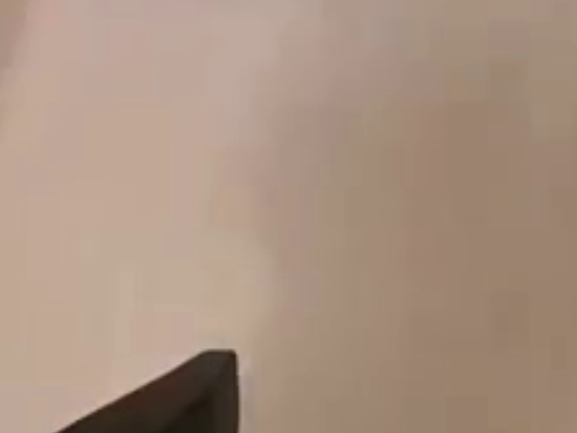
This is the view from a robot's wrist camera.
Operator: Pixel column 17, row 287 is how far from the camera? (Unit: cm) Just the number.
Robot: 25.9
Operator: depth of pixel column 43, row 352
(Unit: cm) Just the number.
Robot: 26.1
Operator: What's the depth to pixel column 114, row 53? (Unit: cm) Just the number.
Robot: 24.6
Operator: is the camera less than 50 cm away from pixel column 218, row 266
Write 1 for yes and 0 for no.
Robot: 1
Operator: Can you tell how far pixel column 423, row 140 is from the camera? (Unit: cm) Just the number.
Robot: 24.3
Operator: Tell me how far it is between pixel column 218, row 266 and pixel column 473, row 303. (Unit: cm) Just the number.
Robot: 7.6
